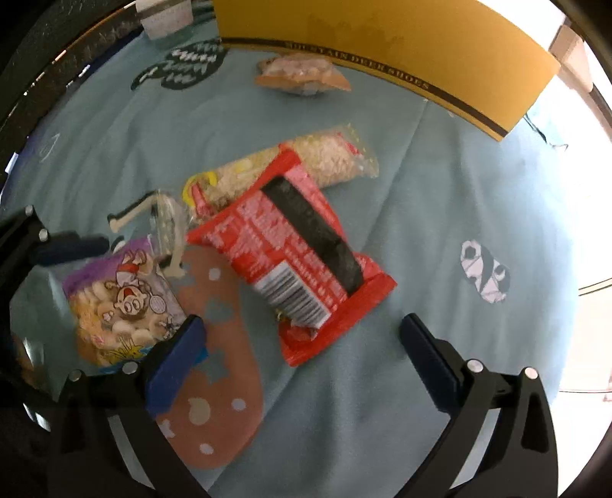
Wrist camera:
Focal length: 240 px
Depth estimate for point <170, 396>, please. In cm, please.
6.6 cm
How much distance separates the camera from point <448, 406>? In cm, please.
6.1 cm
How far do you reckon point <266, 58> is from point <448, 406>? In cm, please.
26.9 cm
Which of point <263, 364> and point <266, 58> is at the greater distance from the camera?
point <266, 58>
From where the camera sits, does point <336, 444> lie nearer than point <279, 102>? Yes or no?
yes
